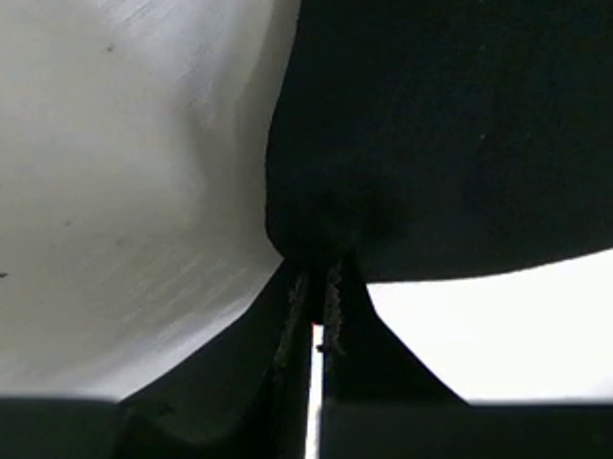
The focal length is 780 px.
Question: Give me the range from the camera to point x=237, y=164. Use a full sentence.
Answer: The z-distance from the camera to point x=237, y=164 is 12.8 cm.

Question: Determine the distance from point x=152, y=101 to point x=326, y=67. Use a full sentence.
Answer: Measured in 3D, the distance from point x=152, y=101 to point x=326, y=67 is 2.8 cm.

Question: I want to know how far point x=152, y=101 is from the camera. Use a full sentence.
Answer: The camera is separated from point x=152, y=101 by 11.2 cm.

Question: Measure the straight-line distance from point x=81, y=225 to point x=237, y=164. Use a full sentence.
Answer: Between point x=81, y=225 and point x=237, y=164, the distance is 2.6 cm.

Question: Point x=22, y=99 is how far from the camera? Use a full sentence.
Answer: The z-distance from the camera to point x=22, y=99 is 10.2 cm.

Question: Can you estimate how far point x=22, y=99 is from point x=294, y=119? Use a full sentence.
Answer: A straight line from point x=294, y=119 to point x=22, y=99 would be 4.2 cm long.

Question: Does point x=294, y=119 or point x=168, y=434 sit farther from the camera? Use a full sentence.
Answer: Between point x=168, y=434 and point x=294, y=119, the one that lies farther from the camera is point x=294, y=119.

